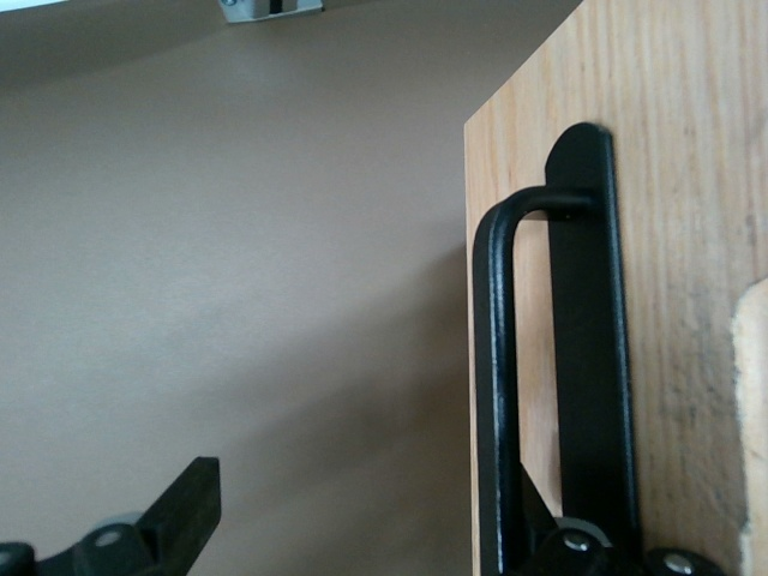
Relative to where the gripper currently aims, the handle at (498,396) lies 3.9 cm right and 3.6 cm up.
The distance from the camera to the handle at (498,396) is 11.2 cm.
